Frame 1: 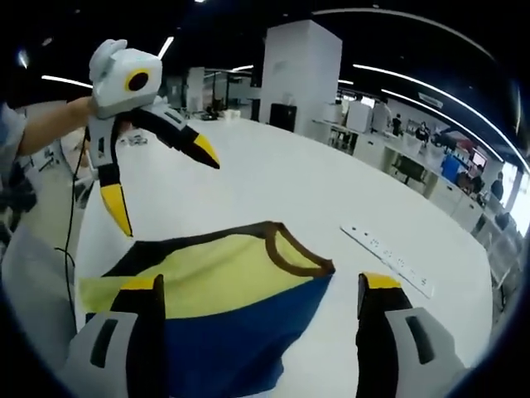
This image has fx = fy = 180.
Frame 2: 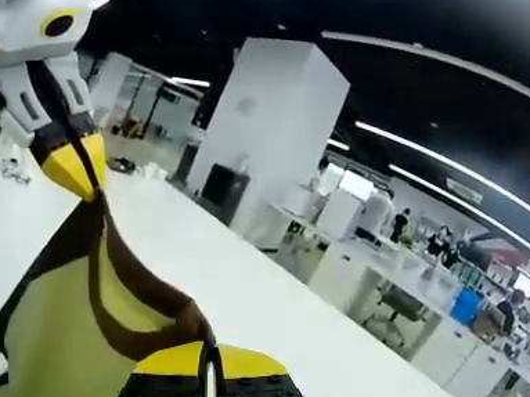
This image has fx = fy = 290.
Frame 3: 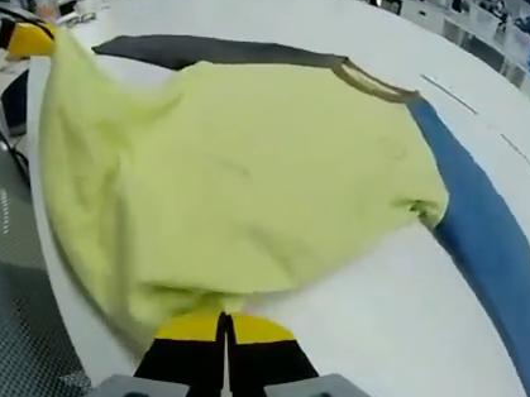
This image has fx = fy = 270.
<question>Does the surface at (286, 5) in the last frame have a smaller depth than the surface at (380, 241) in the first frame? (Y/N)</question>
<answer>N</answer>
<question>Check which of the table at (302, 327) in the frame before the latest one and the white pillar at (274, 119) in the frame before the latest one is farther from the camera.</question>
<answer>the white pillar</answer>
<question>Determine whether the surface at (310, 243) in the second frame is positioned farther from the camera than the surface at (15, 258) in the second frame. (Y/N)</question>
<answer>Y</answer>
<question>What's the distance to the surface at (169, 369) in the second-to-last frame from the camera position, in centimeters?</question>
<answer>8.0 cm</answer>
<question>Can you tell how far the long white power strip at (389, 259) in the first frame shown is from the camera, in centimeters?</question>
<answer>29.4 cm</answer>
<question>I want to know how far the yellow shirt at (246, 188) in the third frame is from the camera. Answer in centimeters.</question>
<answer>19.0 cm</answer>
